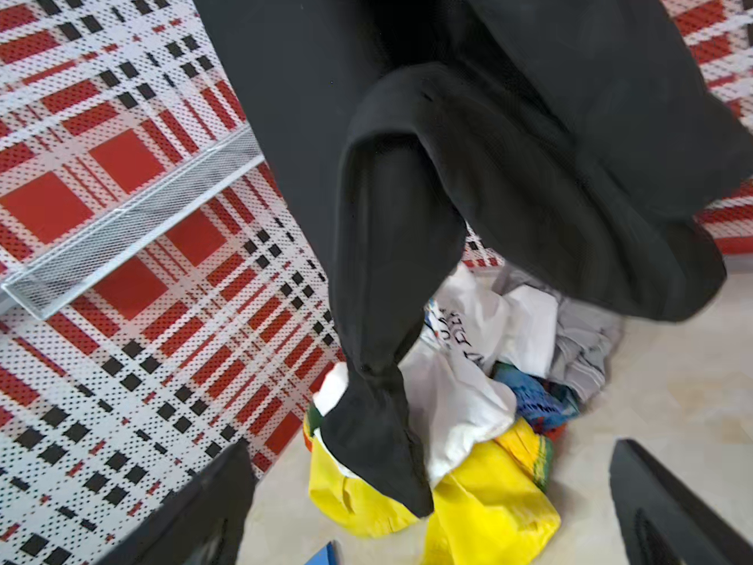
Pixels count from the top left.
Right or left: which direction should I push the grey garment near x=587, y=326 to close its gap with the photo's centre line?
left
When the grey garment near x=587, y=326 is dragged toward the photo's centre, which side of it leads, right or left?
left
